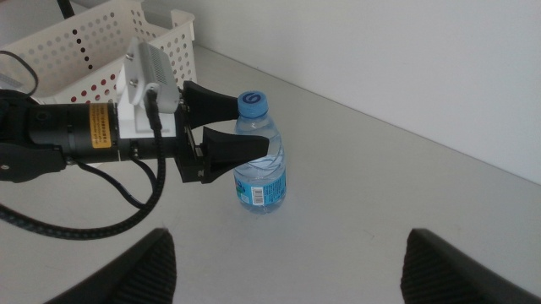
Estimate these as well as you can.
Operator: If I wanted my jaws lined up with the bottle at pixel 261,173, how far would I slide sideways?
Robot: left by 16 mm
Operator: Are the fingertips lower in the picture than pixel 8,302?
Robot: no
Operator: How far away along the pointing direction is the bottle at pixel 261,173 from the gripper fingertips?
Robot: 304 mm
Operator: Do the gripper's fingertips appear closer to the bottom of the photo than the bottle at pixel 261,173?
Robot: yes
